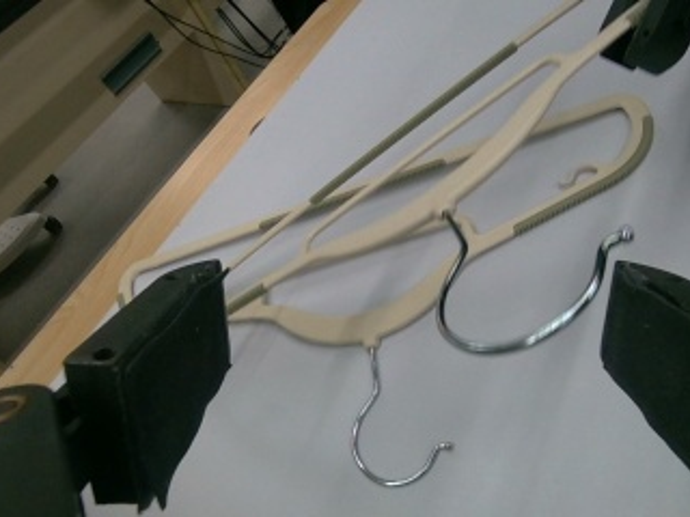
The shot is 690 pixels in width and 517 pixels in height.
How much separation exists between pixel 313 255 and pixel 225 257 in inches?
3.18

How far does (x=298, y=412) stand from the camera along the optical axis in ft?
0.889

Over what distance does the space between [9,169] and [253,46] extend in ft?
3.075

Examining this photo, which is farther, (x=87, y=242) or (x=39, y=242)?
(x=39, y=242)

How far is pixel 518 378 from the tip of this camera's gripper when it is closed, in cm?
15.3

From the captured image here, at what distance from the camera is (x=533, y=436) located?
21.7 centimetres

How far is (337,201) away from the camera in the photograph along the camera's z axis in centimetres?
35.1

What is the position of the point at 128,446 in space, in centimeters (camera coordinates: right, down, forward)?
(-3.0, 2.6, 6.6)

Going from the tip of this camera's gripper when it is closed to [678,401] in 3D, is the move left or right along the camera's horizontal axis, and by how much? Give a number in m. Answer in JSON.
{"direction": "right", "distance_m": 0.040}

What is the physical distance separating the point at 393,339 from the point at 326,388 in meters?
0.048

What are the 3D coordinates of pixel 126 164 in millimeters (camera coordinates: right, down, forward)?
(-820, -353, 1777)

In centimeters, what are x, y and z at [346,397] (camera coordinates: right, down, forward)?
(0.1, 7.9, 26.5)

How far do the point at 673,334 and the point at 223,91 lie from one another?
1819mm

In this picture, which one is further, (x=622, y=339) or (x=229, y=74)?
(x=229, y=74)

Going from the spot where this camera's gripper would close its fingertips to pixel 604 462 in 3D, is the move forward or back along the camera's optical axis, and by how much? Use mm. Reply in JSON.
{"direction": "forward", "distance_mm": 88}

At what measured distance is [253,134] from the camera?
17.89 inches

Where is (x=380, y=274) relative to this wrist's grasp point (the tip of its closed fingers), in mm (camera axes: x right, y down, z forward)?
(8, 4, 193)

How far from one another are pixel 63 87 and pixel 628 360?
1.483m

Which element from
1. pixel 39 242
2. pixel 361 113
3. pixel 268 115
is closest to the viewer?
pixel 361 113

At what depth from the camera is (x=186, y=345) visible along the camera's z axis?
8.0cm

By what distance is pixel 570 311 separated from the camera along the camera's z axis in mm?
238

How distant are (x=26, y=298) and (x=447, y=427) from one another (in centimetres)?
166.6

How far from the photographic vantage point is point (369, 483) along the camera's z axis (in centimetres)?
23.3

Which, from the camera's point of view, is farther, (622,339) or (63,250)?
(63,250)

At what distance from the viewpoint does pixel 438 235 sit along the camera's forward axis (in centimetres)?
30.4

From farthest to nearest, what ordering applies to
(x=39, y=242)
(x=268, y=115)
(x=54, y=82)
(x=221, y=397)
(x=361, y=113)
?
(x=39, y=242) → (x=54, y=82) → (x=268, y=115) → (x=361, y=113) → (x=221, y=397)

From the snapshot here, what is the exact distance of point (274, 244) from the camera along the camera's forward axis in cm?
35.8
